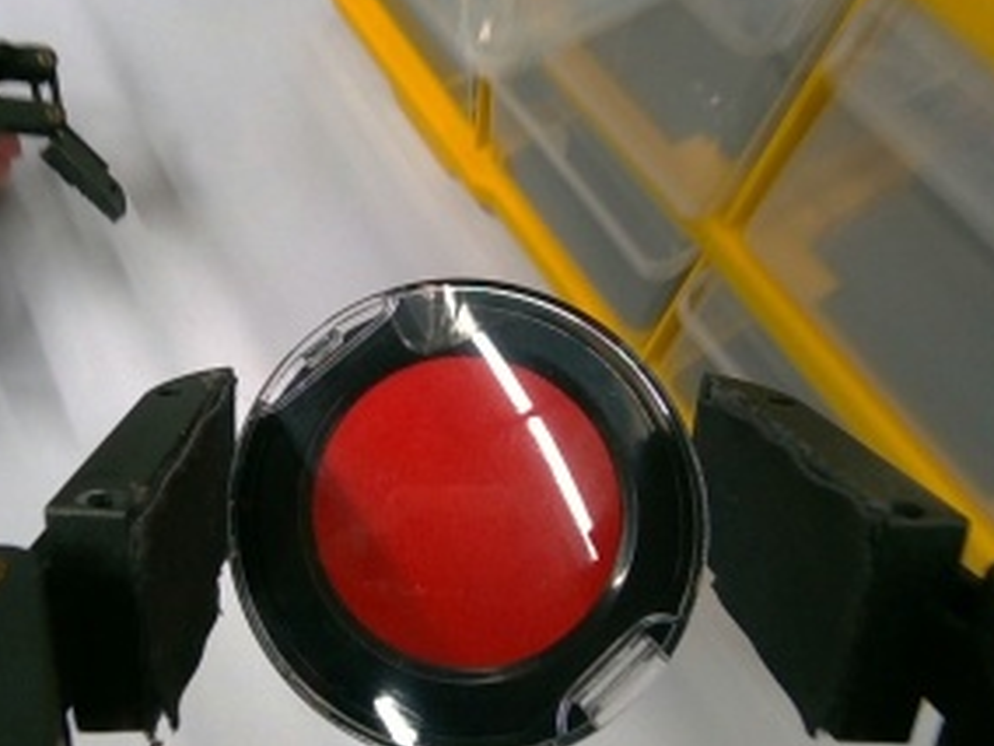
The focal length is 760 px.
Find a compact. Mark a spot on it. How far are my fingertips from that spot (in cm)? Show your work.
Where the fingertips would meet: at (447, 408), depth ≈ 11.2 cm
Compact: at (467, 527), depth ≈ 8.3 cm
Ahead = object depth - fingertip depth = 8.3 - 11.2 = -2.9 cm
Right of the fingertips ≈ 0.0 cm
Down from the fingertips ≈ 1.1 cm
Straight-line distance = sqrt(ahead^2 + right^2 + down^2) = sqrt((-2.9)^2 + 0.0^2 + 1.1^2) = 3.1 cm
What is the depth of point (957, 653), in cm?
6.4
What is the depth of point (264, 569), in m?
0.081
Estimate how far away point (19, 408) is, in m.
0.337
